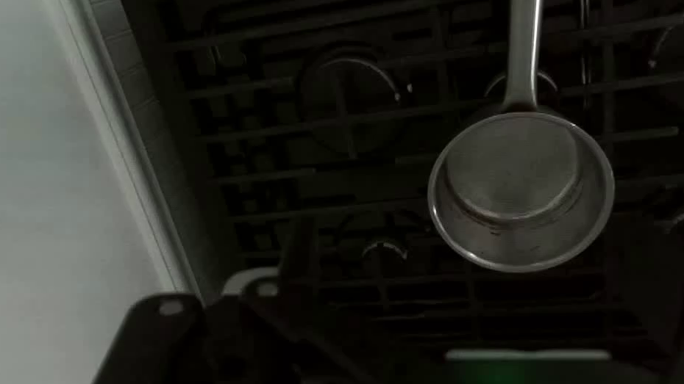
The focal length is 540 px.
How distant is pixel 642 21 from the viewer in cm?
46.2

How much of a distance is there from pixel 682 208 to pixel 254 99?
0.46 metres

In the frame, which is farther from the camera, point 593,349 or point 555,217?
point 593,349

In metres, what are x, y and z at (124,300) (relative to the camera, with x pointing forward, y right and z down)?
(0.671, -0.263, 0.132)

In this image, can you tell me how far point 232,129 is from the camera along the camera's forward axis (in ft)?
2.02

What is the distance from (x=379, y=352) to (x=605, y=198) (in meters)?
0.43

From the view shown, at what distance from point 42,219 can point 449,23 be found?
45.1 centimetres

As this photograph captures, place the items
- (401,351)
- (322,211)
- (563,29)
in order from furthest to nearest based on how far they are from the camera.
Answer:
(322,211)
(563,29)
(401,351)

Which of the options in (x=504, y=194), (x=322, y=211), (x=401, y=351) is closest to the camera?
(x=401, y=351)

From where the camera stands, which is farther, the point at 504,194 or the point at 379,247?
the point at 379,247

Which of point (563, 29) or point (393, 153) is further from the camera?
point (393, 153)

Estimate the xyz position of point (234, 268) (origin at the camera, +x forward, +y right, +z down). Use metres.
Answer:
(0.719, -0.141, 0.100)

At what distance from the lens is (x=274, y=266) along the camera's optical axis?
71.5 centimetres

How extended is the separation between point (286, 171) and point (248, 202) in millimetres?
76

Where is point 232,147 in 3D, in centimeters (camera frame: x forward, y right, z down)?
(63.1, -12.6, -5.2)

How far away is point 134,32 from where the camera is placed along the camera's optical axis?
56.0 centimetres

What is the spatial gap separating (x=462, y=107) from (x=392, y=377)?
46.6 centimetres

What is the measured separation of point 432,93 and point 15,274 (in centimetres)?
44.4

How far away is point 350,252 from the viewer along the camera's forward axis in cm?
67.5

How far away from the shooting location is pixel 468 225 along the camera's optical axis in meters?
0.55

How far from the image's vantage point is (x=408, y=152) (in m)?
0.59

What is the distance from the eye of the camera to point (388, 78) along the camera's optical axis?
55.7cm

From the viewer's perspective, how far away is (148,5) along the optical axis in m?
0.54
